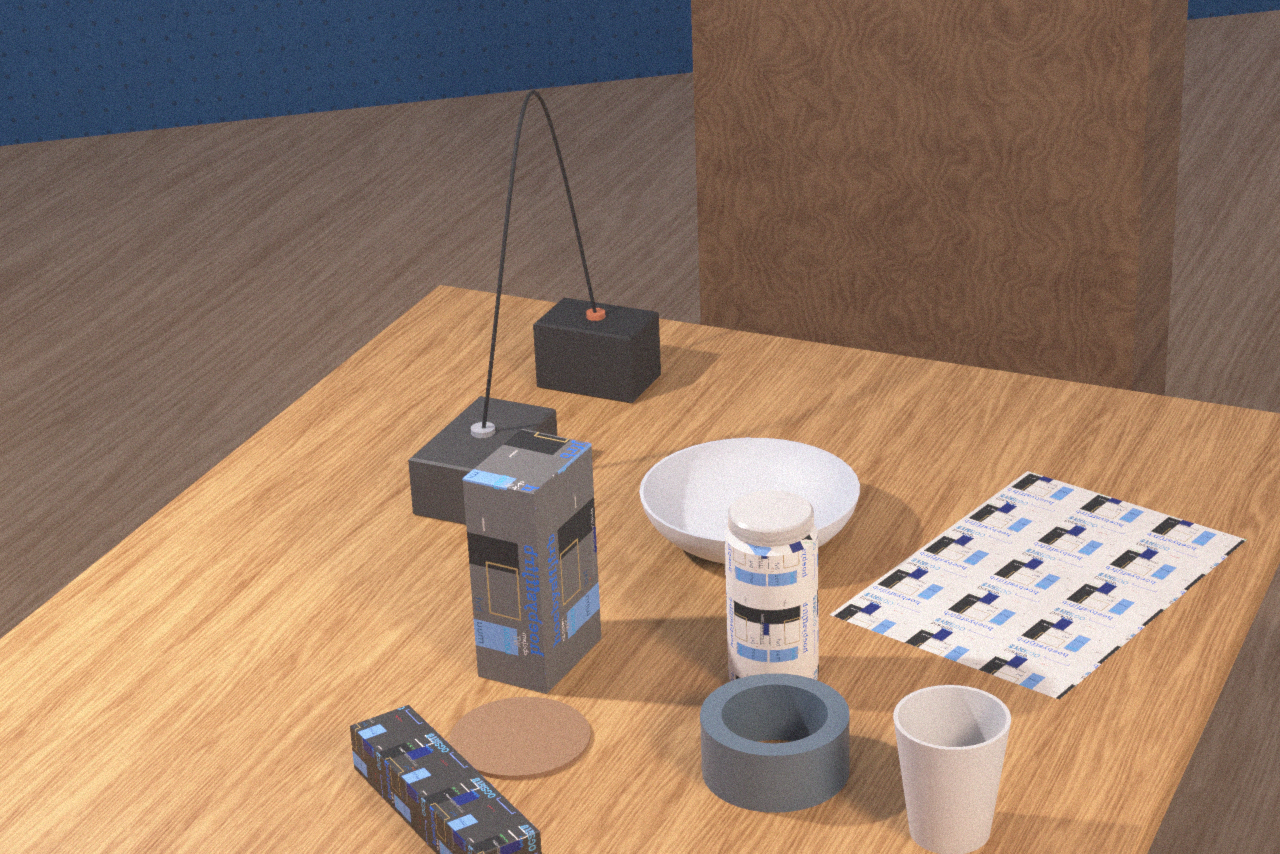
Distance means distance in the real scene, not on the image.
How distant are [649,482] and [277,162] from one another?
2.716 metres

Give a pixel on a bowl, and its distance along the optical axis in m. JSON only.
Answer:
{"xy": [737, 469], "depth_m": 2.231}

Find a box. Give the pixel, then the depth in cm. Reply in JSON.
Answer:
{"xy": [533, 559], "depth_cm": 191.8}

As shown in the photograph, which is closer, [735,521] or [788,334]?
[735,521]

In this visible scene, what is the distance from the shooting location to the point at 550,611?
1950 mm

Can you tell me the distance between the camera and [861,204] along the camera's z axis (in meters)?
3.227

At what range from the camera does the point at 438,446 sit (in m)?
2.222

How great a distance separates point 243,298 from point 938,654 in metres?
2.406

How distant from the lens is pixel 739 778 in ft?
5.966

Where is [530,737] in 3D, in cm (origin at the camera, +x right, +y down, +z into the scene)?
(-8.1, 22.9, 191.2)

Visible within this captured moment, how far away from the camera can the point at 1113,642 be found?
6.579 feet

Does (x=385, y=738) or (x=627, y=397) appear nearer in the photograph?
(x=385, y=738)

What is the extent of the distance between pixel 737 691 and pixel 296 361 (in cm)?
221.3

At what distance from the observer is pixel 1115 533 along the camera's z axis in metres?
2.157

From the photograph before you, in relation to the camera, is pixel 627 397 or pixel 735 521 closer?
pixel 735 521

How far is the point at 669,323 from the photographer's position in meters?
2.564

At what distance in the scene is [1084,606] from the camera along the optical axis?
6.741 ft

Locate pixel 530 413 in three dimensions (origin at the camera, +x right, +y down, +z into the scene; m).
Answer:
(-0.096, -0.012, 2.272)

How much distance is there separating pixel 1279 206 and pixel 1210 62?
0.742 metres
